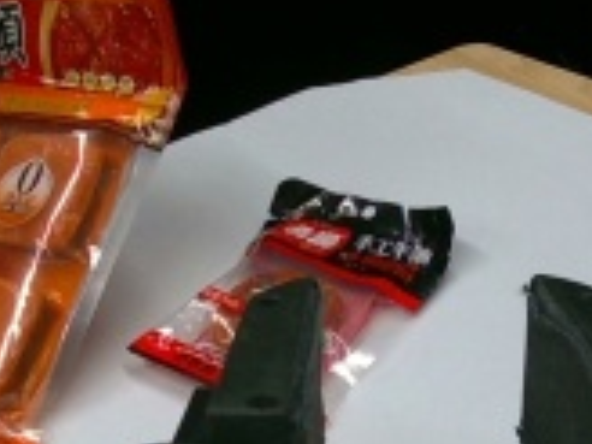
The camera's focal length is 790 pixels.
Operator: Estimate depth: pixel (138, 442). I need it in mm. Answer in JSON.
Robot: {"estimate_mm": 340}
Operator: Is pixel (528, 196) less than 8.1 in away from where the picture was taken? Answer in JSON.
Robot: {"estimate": false}
